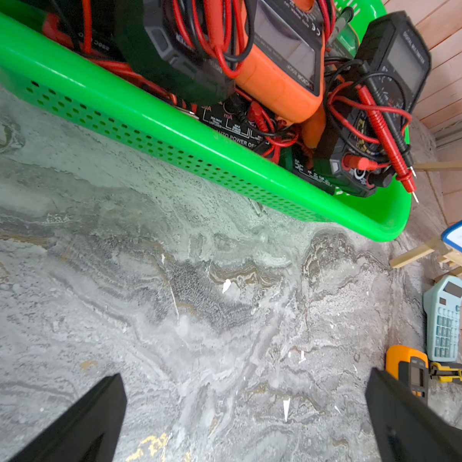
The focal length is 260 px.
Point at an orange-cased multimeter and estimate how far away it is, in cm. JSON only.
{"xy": [407, 361], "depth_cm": 35.5}
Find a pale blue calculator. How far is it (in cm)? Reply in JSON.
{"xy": [443, 297], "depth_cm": 46.4}
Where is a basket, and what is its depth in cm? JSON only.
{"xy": [42, 72], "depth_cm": 9.2}
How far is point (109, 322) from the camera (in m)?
0.17
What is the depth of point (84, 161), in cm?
18.0
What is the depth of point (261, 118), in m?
0.21
